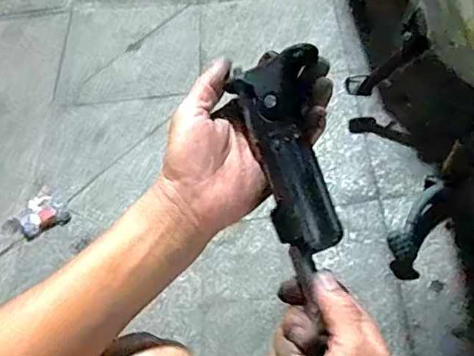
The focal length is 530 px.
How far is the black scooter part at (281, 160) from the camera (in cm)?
40.4
